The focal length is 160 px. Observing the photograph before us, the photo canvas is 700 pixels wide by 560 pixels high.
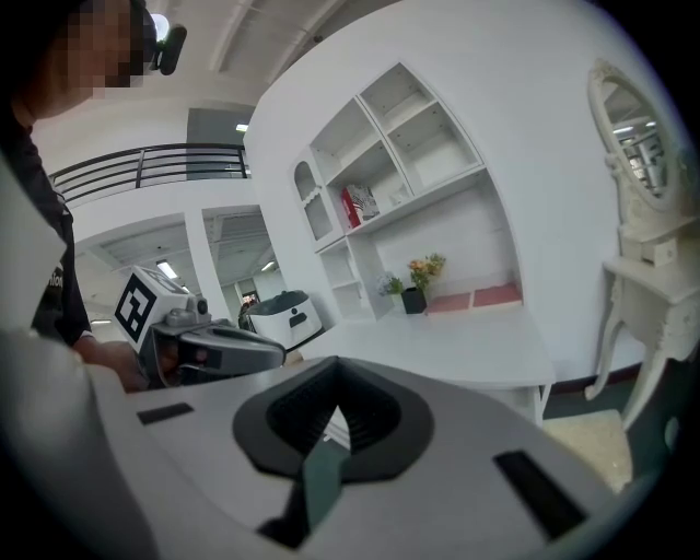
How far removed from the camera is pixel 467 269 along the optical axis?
2.361ft

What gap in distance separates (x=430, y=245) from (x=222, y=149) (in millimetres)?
3327

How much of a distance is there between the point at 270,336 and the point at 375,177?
135.3cm

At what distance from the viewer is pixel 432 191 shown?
21.88 inches

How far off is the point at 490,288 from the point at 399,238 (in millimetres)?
558

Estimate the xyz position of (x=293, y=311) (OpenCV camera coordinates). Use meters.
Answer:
(-0.393, 0.263, 1.304)

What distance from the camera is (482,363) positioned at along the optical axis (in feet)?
1.038

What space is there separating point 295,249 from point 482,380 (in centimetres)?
173.4

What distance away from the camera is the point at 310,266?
1599 mm

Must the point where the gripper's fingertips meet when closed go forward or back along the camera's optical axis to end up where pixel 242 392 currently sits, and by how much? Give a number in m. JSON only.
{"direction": "back", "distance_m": 0.047}

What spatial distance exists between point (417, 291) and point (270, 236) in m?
1.938

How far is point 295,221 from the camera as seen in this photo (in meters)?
1.558

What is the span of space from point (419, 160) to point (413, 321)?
2.727 feet

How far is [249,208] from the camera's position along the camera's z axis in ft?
6.738

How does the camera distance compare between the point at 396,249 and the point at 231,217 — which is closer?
the point at 396,249

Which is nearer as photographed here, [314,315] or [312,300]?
[314,315]

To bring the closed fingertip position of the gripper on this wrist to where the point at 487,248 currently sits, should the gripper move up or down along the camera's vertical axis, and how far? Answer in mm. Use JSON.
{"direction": "up", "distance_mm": 197}

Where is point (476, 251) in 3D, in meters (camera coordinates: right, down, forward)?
(0.658, -0.137, 0.669)

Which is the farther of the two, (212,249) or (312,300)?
(212,249)

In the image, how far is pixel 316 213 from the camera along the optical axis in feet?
3.264

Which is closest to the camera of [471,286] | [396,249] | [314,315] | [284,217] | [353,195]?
[471,286]

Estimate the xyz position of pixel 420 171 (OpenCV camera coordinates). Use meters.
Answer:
(0.417, -0.572, 0.732)

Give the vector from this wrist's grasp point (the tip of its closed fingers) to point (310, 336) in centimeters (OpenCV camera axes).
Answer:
(-26.5, 44.0, 125.1)

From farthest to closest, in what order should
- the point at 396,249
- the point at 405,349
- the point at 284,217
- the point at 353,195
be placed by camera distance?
the point at 284,217 → the point at 396,249 → the point at 353,195 → the point at 405,349

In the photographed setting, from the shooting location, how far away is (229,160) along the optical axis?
2010mm

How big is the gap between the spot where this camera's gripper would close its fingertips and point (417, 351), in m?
0.508

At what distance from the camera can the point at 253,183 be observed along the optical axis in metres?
2.038
